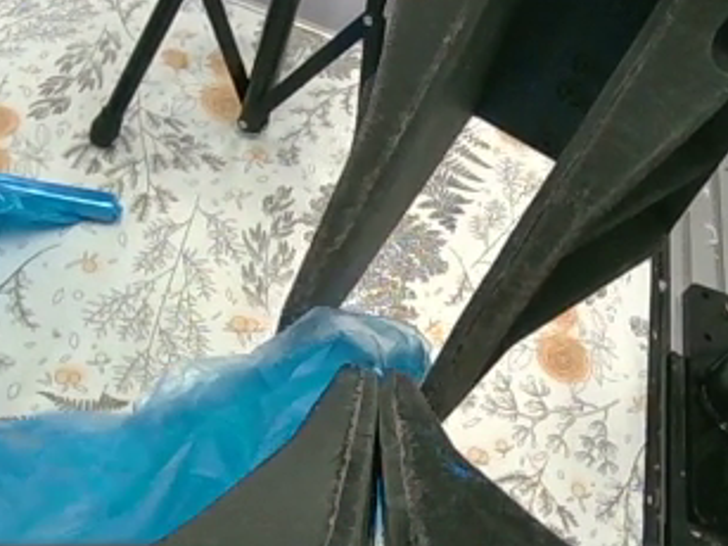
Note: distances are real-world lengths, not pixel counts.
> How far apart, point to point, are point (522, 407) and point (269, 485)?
52.4 cm
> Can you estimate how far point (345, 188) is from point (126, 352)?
41.8 cm
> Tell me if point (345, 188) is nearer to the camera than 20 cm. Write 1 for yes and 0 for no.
1
